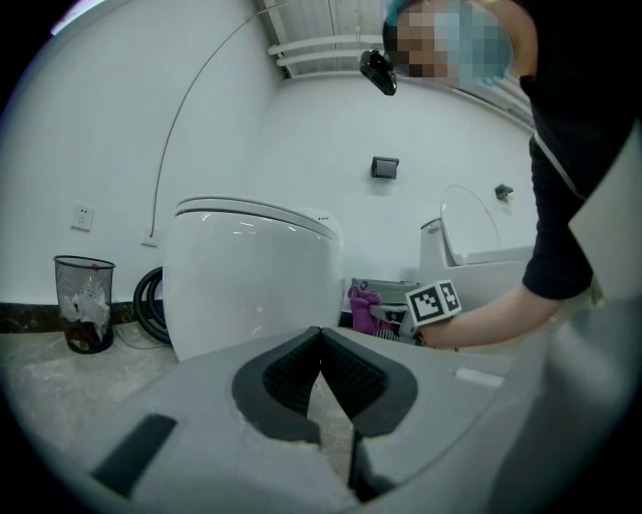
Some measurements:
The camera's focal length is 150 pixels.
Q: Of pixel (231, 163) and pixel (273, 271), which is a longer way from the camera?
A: pixel (231, 163)
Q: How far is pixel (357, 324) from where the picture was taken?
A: 39 cm
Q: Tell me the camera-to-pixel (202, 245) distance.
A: 16 cm
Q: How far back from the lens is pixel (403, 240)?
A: 88 cm
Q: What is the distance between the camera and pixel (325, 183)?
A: 98 cm
